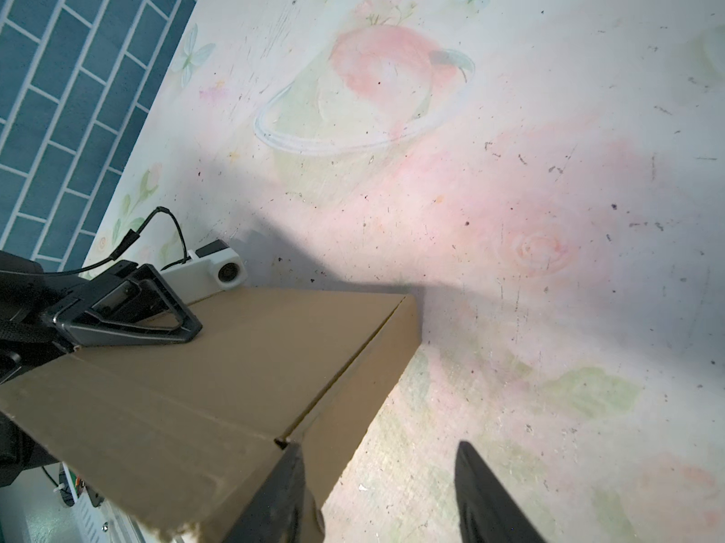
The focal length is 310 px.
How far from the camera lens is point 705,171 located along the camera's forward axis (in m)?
0.18

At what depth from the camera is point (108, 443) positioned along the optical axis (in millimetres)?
130

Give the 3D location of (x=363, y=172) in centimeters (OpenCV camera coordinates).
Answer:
(0.2, -9.1, 31.0)

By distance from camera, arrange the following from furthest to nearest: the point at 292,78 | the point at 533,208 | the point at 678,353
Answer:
the point at 292,78 → the point at 533,208 → the point at 678,353

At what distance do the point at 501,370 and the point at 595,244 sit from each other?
0.337 feet

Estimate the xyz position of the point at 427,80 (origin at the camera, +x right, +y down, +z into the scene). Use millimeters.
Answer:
(63, -170, 296)

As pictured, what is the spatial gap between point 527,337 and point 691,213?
0.390 feet

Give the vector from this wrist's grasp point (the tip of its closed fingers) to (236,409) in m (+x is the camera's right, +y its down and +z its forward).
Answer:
(-0.060, 0.004, 0.047)

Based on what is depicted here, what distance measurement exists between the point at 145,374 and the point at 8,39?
2.031 ft

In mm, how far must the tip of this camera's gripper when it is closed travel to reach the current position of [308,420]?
43

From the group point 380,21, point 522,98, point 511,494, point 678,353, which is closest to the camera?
point 678,353

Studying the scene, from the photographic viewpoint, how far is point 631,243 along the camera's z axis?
191 millimetres

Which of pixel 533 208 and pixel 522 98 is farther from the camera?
pixel 522 98

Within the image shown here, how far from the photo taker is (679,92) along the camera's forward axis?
0.20 meters

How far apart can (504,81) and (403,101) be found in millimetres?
91

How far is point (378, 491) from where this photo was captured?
0.23 meters

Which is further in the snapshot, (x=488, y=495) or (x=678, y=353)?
(x=678, y=353)

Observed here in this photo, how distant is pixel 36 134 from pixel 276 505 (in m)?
0.74

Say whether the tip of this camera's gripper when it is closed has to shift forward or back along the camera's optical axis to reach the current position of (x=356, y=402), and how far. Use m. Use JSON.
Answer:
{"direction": "forward", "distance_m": 0.063}

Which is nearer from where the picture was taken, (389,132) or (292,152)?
(389,132)

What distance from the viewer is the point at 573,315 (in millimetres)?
198

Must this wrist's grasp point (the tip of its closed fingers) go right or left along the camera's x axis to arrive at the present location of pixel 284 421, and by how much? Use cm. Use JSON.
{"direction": "left", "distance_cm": 3.5}

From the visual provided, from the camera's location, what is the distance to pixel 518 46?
25.9cm

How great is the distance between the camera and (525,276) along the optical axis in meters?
0.22

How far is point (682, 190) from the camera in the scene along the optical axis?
185 mm

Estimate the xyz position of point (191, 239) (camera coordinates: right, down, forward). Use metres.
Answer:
(-0.234, -0.040, 0.432)

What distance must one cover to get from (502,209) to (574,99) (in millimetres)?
91
